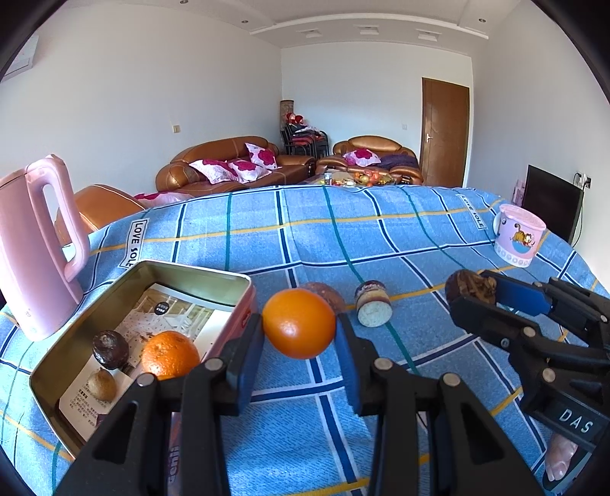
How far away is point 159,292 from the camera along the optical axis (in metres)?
0.231

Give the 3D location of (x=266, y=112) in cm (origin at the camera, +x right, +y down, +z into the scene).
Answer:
(-54.7, -252.3, 335.9)

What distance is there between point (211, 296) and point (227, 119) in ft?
10.758

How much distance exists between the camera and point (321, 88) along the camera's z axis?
3.342 meters

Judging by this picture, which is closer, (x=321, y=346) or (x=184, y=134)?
(x=321, y=346)

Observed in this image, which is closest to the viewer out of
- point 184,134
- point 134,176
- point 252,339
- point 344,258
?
point 252,339

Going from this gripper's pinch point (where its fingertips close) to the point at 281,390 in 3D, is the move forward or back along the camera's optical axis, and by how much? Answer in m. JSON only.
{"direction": "forward", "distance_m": 0.020}

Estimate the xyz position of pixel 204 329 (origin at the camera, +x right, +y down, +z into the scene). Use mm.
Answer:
(-87, 64, 199)

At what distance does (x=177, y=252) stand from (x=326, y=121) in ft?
13.852

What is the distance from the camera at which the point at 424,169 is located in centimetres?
342.6

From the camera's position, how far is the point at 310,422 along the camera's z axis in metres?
0.128

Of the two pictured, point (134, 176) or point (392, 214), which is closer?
point (392, 214)

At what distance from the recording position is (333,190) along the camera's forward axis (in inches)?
14.66

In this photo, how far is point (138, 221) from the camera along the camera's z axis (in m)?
0.312

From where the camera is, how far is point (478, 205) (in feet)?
1.270

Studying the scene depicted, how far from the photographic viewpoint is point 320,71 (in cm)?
317.3

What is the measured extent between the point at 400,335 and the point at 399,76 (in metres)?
4.403

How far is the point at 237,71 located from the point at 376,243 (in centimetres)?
365.5

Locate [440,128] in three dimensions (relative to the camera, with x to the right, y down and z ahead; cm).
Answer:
(242.4, -225.6, 295.9)

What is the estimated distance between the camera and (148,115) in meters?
1.655

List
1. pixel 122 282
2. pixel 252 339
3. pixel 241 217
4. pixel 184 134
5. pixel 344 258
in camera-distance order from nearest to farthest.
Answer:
pixel 252 339 → pixel 122 282 → pixel 344 258 → pixel 241 217 → pixel 184 134

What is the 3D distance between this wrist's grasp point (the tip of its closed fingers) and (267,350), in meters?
0.070

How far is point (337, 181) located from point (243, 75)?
2.547 meters

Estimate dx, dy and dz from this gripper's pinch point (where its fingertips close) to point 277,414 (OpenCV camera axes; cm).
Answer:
(-1.4, 6.9, 0.3)

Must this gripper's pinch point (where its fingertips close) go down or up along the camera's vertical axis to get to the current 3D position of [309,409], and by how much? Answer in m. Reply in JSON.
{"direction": "down", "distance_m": 0.067}

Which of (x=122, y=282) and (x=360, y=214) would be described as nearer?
(x=122, y=282)

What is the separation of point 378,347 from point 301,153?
3.860 meters
